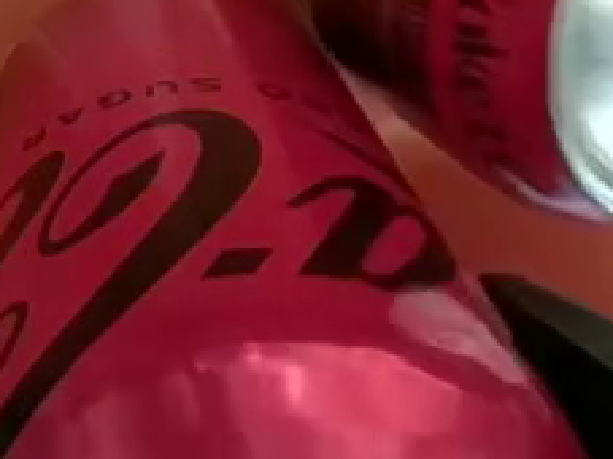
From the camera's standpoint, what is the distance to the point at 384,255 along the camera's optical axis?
77mm

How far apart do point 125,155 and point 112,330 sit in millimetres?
24

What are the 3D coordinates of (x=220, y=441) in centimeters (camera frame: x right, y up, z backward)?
(-0.6, -1.5, -6.2)

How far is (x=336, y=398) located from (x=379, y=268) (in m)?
0.014

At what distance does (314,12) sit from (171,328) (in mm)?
86

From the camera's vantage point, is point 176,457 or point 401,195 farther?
point 401,195

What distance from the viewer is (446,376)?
70 mm

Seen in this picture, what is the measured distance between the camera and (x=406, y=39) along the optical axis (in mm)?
115

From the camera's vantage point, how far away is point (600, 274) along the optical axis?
19.3cm

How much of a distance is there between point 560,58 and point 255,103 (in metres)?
0.033

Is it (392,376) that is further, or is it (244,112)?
(244,112)

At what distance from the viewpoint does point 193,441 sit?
2.42 inches

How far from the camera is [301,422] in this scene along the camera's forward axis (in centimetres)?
6.3

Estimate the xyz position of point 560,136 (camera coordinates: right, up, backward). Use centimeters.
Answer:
(2.7, 1.0, -10.1)

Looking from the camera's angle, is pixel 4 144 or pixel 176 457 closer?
pixel 176 457

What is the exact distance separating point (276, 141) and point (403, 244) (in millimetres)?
16

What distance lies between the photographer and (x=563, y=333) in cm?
10.1

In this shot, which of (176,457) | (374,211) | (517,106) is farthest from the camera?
(517,106)

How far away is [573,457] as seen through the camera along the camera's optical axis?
79 millimetres

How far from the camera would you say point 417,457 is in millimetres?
66

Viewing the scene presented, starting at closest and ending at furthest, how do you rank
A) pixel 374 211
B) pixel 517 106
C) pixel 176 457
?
pixel 176 457 < pixel 374 211 < pixel 517 106

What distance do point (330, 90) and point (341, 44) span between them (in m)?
0.028

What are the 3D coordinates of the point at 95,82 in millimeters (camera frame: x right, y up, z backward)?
(-24, 17, -98)
